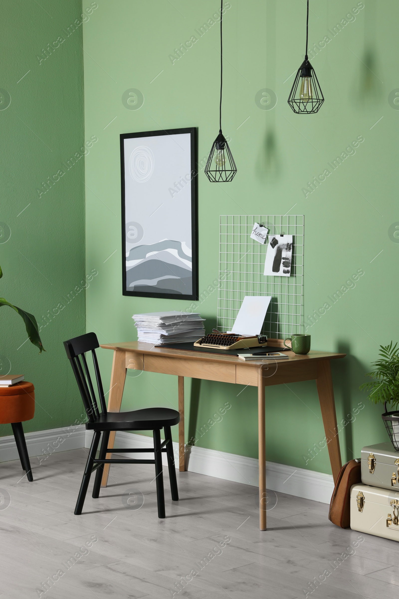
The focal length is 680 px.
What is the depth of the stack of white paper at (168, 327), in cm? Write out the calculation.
Endpoints: (134, 324), (204, 319)
Actual size ~ 38.0 cm
Size in the image = sqrt((204 - 134)**2 + (324 - 319)**2) = 70 px
Depth = focal length * actual size / size in the image = 680 * 38.0 / 70 = 369.1 cm
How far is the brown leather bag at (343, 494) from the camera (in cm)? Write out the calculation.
Endpoints: (353, 459), (337, 525)
Actual size ~ 30.1 cm
Size in the image = sqrt((353 - 337)**2 + (525 - 459)**2) = 68 px
Depth = focal length * actual size / size in the image = 680 * 30.1 / 68 = 301.0 cm
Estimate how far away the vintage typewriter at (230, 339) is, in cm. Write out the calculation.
Endpoints: (199, 339), (266, 344)
Actual size ~ 33.7 cm
Size in the image = sqrt((266 - 199)**2 + (344 - 339)**2) = 67 px
Depth = focal length * actual size / size in the image = 680 * 33.7 / 67 = 342.0 cm
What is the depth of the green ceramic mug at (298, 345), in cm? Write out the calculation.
Endpoints: (284, 344), (310, 344)
Actual size ~ 12.6 cm
Size in the image = 310 - 284 = 26 px
Depth = focal length * actual size / size in the image = 680 * 12.6 / 26 = 329.5 cm
